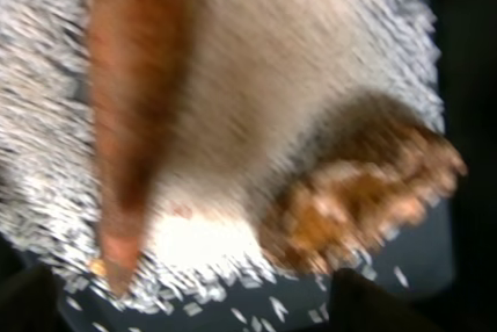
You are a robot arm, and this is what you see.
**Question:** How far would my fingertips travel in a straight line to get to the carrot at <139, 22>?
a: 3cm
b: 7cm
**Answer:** b: 7cm

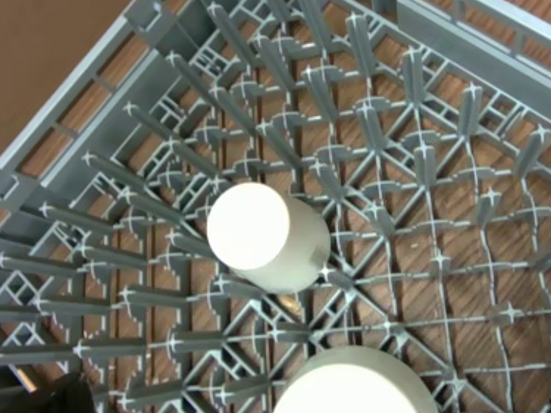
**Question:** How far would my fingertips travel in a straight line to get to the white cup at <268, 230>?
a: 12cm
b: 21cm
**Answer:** b: 21cm

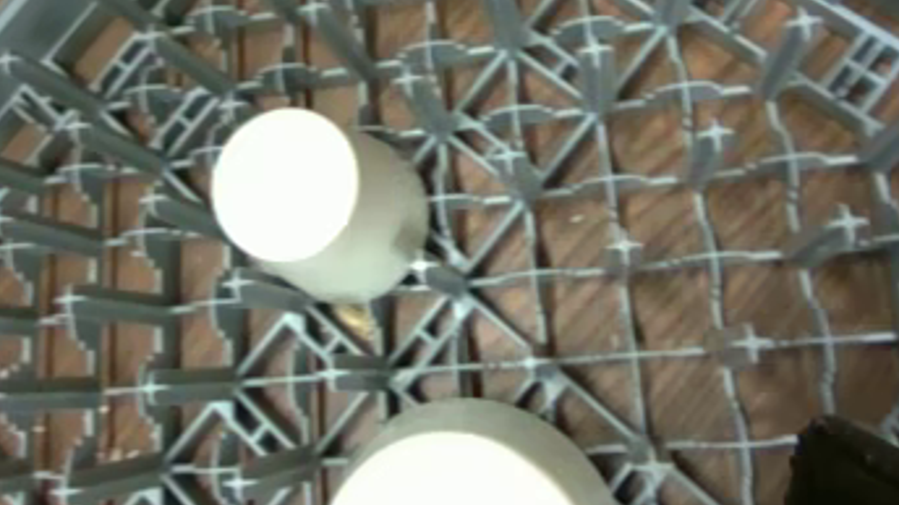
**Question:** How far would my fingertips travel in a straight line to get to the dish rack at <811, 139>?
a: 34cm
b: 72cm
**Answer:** a: 34cm

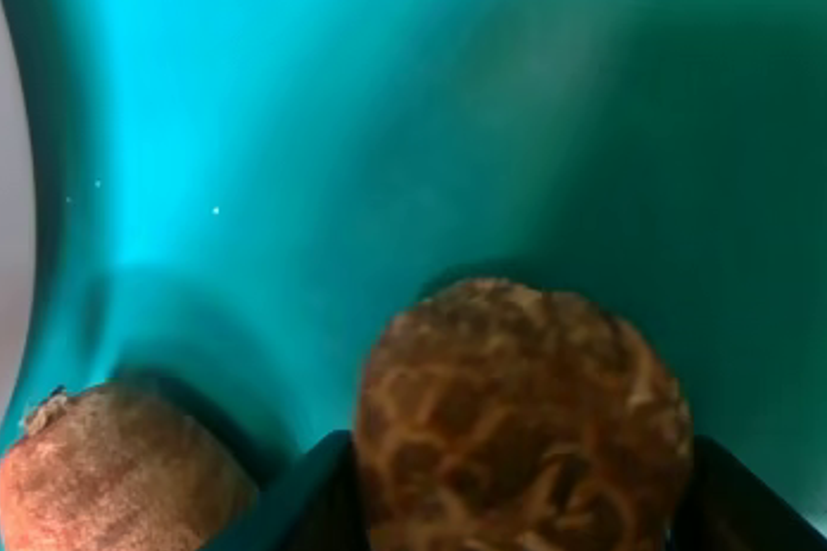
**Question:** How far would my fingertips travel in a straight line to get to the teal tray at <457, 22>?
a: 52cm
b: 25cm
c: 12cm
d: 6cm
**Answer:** d: 6cm

